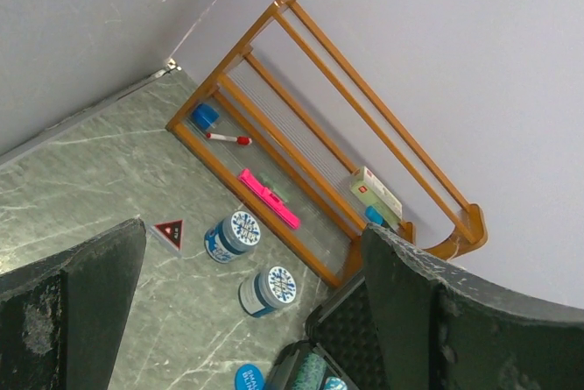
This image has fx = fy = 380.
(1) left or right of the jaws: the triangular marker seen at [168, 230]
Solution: Left
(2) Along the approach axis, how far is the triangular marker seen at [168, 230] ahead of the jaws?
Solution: 222 millimeters
